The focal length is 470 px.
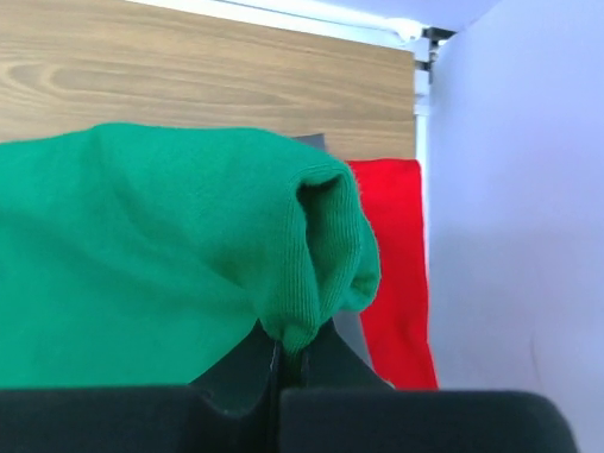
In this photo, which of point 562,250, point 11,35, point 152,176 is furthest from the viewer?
point 11,35

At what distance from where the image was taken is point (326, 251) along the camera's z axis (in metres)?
0.110

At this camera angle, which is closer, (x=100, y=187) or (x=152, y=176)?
(x=152, y=176)

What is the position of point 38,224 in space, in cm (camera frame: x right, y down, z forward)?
(-10.8, -0.1, 19.4)

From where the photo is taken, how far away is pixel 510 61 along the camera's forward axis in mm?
333

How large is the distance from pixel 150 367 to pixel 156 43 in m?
0.237

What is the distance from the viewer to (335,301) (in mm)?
108

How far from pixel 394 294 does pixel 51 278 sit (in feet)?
0.700

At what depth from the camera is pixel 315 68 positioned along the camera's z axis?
0.355 meters

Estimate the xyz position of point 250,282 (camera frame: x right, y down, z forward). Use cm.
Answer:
(-1.3, 1.5, 12.2)

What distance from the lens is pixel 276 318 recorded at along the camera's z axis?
0.104 metres

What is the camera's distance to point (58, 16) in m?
0.307

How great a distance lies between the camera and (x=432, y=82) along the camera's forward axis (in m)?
0.425

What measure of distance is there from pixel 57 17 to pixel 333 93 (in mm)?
190

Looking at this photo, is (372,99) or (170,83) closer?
(170,83)

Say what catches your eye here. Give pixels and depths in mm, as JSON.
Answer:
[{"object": "red cloth", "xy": [392, 264], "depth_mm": 325}, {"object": "green shirt", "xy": [113, 252], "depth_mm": 178}]

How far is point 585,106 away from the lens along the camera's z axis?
0.267 meters

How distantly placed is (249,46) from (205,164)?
232mm
